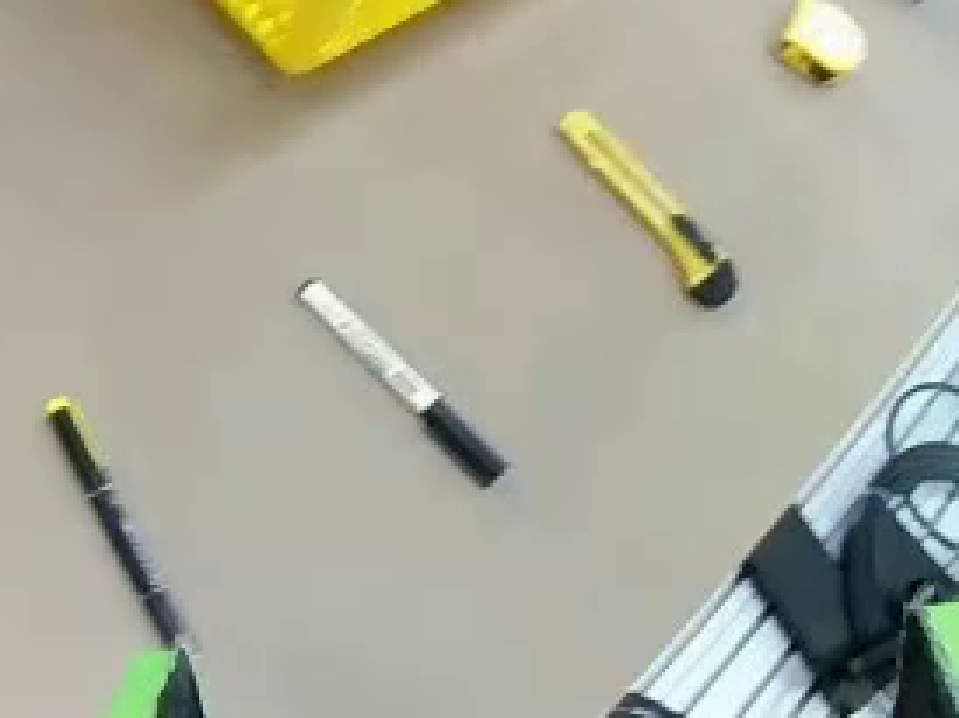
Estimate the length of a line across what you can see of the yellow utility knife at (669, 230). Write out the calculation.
Physical span ≈ 14.5 cm
Edges: (570, 112), (728, 299)
Span in pixels = √((728 - 570)² + (299 - 112)²) = 245 px
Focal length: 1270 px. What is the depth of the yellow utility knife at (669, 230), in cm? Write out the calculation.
Distance from the camera = focal length · physical span / span in pixels = 1270 · 14.5 / 245 = 75.2 cm
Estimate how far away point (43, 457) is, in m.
0.55
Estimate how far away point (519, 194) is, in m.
0.72
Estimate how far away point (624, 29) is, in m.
0.82
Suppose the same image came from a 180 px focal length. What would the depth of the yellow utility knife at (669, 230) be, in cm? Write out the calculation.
Distance from the camera = focal length · physical span / span in pixels = 180 · 14.5 / 245 = 10.7 cm
